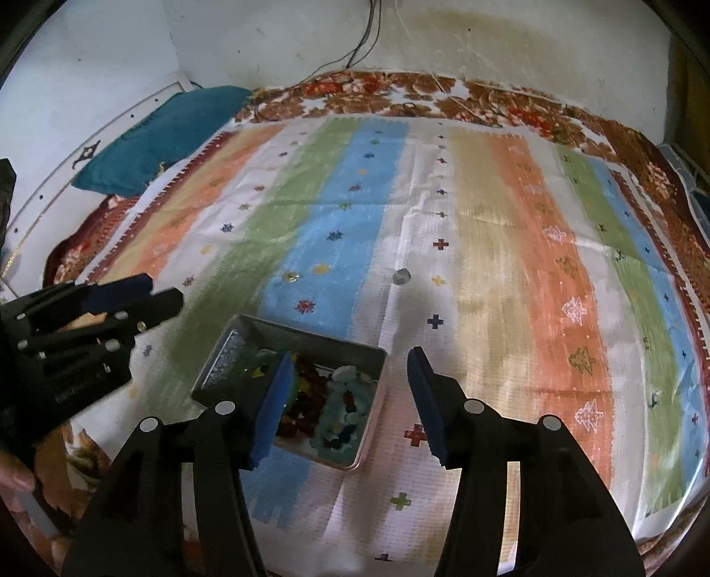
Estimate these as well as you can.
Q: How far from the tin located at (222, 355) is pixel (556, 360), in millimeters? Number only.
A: 334
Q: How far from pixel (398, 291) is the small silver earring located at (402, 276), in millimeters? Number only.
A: 21
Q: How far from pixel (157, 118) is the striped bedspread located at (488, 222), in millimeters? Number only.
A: 1044
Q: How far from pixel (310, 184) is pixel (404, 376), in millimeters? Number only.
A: 361
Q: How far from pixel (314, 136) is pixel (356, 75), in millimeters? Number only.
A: 443
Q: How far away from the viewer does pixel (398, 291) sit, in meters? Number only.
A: 0.298
